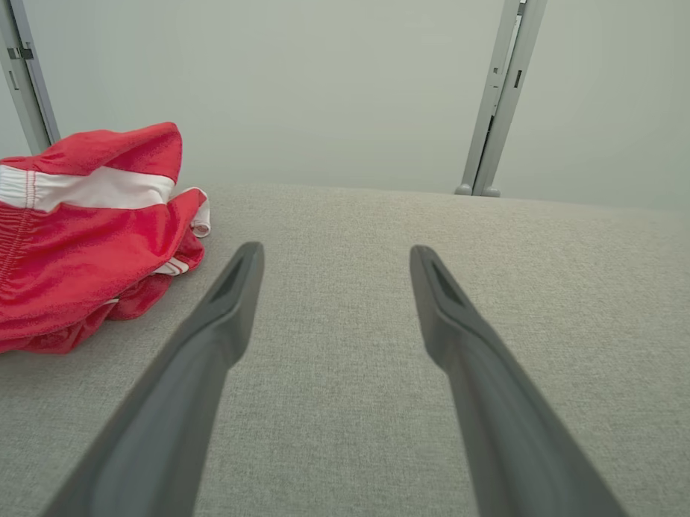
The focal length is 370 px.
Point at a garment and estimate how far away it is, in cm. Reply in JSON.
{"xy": [55, 258], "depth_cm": 22.9}
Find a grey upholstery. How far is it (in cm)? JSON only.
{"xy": [639, 303], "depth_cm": 31.5}
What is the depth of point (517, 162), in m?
0.84
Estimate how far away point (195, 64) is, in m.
0.75
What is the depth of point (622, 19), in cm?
68.0
